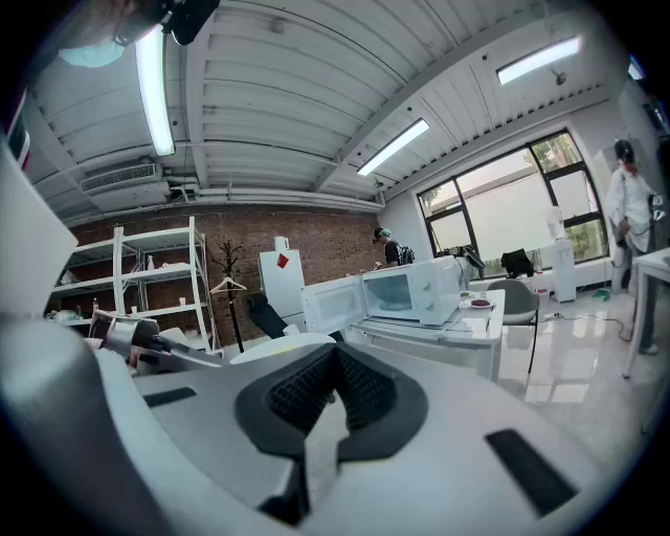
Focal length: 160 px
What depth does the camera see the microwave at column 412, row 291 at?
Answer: around 60.1 cm
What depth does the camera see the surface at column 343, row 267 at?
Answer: around 312.6 cm
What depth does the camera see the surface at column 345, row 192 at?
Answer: around 327.0 cm
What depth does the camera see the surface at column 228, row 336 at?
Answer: around 186.0 cm
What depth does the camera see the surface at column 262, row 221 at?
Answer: around 242.4 cm
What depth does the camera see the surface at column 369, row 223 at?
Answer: around 373.2 cm
